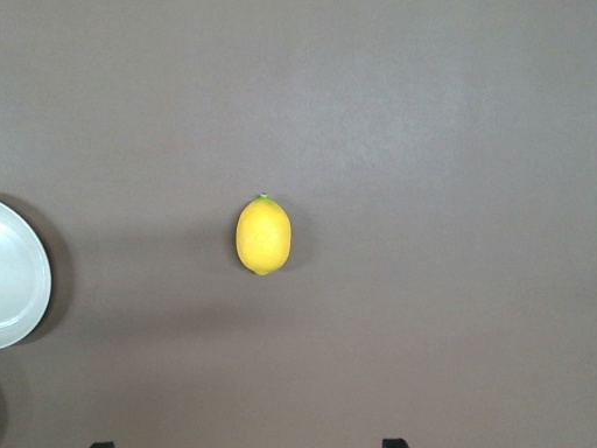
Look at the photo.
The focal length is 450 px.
Along the tool axis, the lemon at 262,228 sits beyond the tool tip by 34 cm.
The up/down offset of the lemon at 262,228 from the tool axis, in the gripper frame, is 8 cm up.
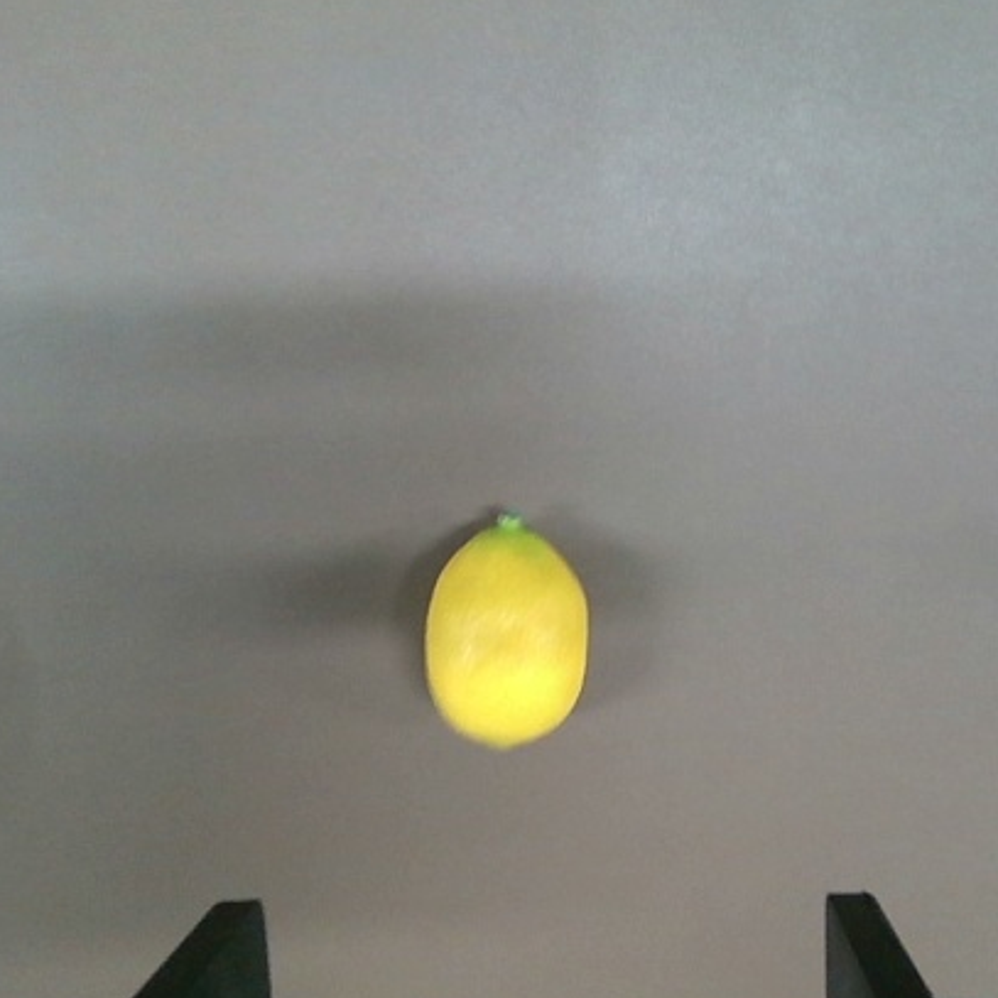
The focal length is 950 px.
Along the tool axis, the lemon at 511,609 sits beyond the tool tip by 17 cm.
